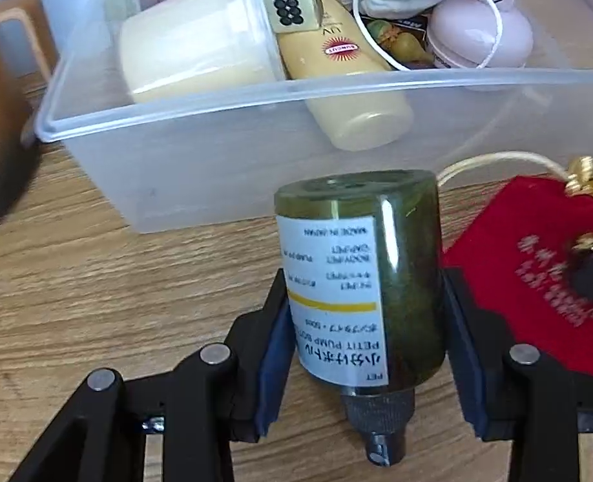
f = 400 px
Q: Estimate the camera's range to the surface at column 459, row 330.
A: 3.4 inches
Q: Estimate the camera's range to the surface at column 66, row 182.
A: 7.1 inches
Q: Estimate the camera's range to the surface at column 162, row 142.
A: 4.8 inches
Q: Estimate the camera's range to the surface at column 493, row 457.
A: 4.6 inches
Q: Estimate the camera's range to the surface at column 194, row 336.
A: 5.9 inches
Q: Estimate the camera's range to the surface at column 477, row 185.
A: 6.7 inches
